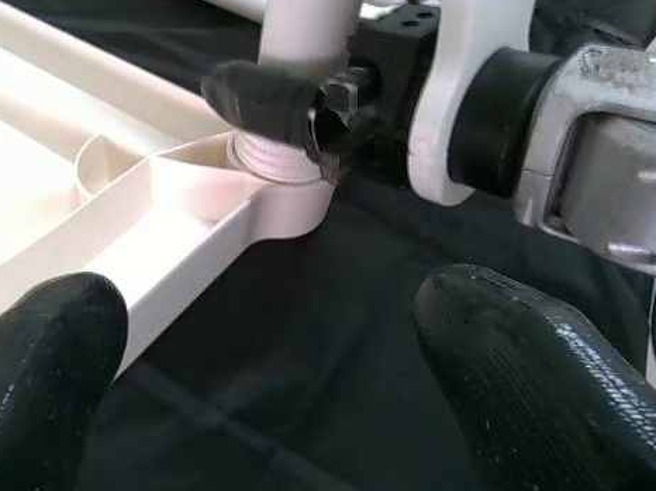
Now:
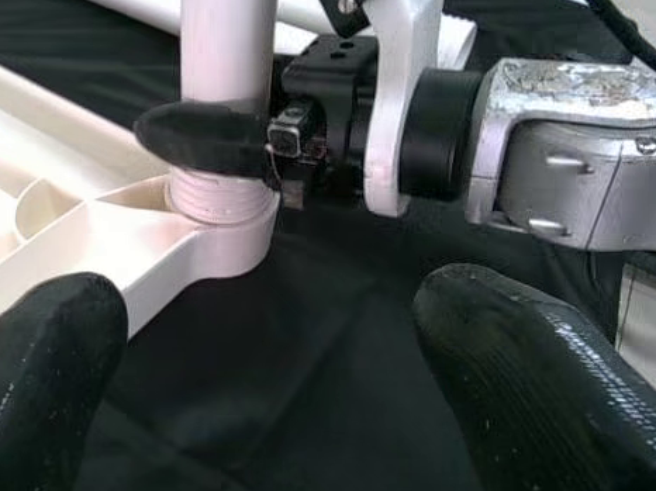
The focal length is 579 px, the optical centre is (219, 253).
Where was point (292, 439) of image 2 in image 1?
[337, 404]
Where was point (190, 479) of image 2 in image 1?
[238, 442]
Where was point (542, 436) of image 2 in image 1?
on the gripper
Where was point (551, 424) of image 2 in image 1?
on the gripper
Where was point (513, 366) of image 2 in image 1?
on the gripper
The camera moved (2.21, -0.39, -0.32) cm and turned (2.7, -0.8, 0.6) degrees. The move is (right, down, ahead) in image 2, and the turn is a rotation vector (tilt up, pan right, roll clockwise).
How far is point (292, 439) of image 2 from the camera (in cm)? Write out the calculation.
Match in image 1: (337, 404)
Lens distortion: small
Without the rotation = (337, 404) rotated by (-2.7, 0.8, -0.6) degrees = (349, 433)
Disparity in x = 349 - 292 = 57 px
Pixels from centre = 349 - 219 = 130 px
Depth = (focal length * move right - pixels from centre * move ahead) / disparity = (579 * 2.21 - 130 * (-0.32)) / 57 = (1279.59 - (-41.6)) / 57 = 1321.19 / 57 = 23.2 cm
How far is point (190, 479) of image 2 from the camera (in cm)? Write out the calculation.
Match in image 1: (238, 442)
Lens distortion: small
Without the rotation = (238, 442) rotated by (-2.7, 0.8, -0.6) degrees = (249, 473)
Disparity in x = 249 - 190 = 59 px
Pixels from centre = 249 - 219 = 30 px
Depth = (focal length * move right - pixels from centre * move ahead) / disparity = (579 * 2.21 - 30 * (-0.32)) / 59 = (1279.59 - (-9.6)) / 59 = 1289.19 / 59 = 21.9 cm
